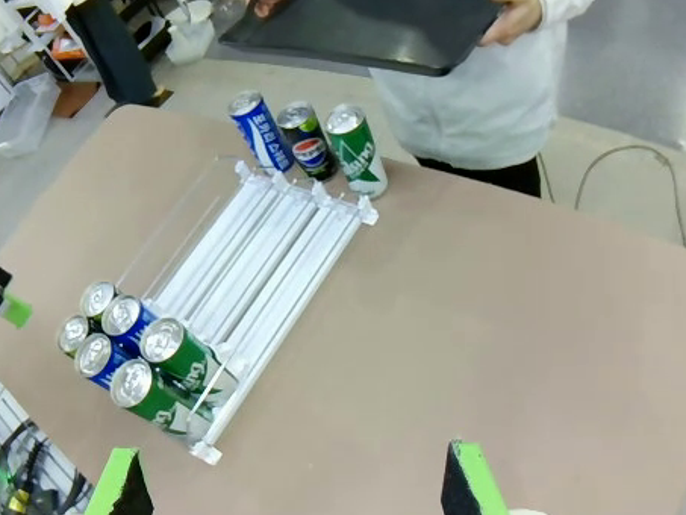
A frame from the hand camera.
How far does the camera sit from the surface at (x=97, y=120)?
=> 284.5cm
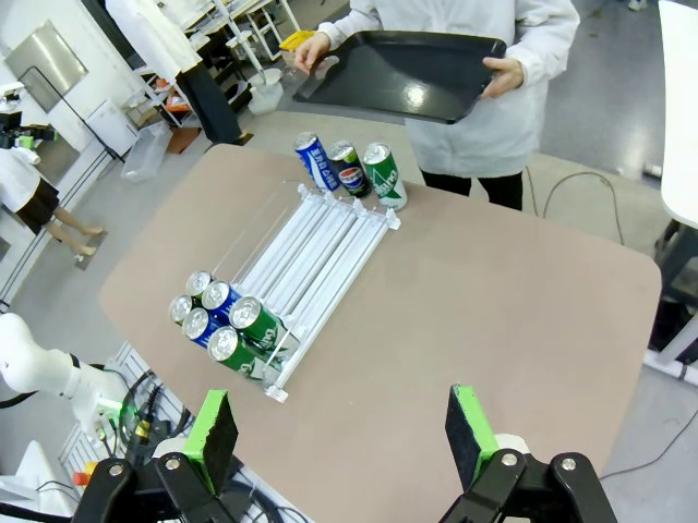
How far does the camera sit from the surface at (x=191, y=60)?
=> 210.4cm
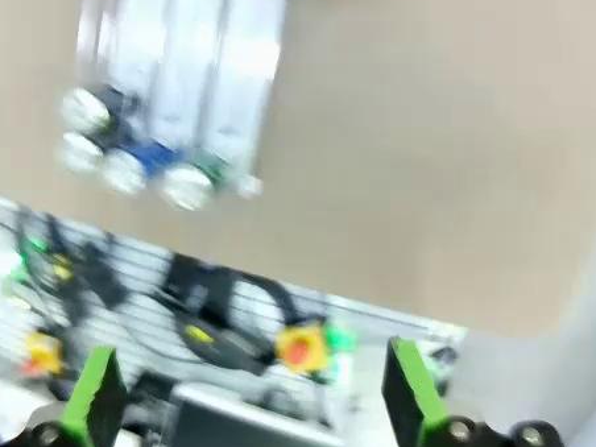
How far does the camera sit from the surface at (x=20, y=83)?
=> 62.1cm
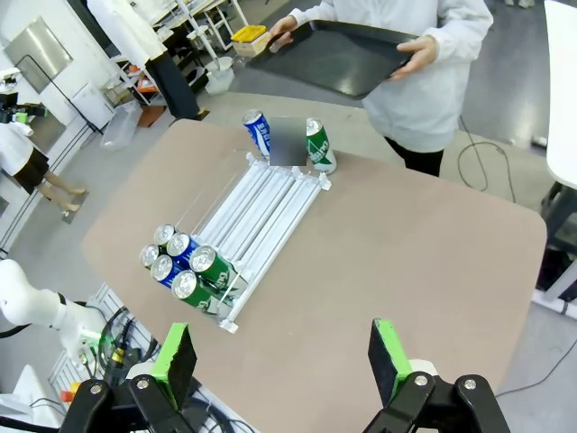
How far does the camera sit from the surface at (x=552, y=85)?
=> 64.6cm
